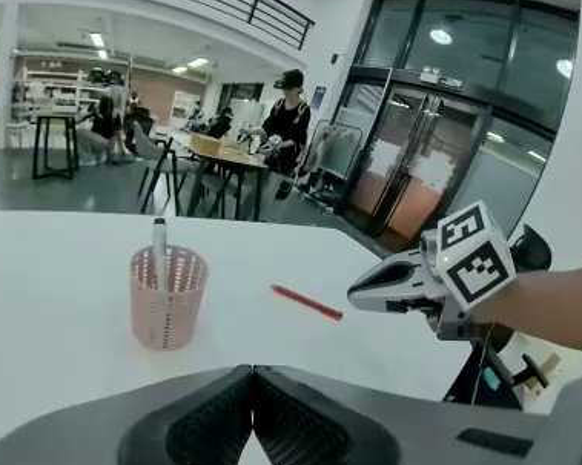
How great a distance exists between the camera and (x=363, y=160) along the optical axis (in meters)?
4.023

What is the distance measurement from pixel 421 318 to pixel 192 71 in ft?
21.534

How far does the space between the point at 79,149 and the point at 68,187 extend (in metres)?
1.002

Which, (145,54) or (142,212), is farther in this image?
(145,54)

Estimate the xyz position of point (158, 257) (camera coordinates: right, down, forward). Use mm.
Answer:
(-144, 26, 227)

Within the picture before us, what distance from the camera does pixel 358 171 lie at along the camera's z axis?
408.7 centimetres

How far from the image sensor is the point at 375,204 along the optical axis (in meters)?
3.865

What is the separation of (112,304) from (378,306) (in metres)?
0.348

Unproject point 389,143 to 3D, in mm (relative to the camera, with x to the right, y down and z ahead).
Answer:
(1619, -1451, 3663)

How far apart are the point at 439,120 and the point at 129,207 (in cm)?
414.5

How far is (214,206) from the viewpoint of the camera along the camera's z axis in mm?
1847

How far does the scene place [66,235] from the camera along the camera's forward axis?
308mm

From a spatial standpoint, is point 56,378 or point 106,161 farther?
point 106,161

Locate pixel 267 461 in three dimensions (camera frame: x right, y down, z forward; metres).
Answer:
(-0.013, 0.218, 0.163)

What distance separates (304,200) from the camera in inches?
179.29

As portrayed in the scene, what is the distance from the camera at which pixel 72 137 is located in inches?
76.24

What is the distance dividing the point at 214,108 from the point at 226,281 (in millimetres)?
5978

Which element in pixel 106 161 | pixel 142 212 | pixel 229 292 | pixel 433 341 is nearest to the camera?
pixel 229 292

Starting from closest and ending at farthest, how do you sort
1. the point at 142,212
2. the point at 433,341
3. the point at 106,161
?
the point at 433,341
the point at 142,212
the point at 106,161

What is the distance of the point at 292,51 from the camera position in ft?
13.803

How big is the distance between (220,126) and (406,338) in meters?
3.666

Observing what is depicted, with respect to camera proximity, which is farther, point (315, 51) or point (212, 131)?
point (315, 51)

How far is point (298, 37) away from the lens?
170.95 inches
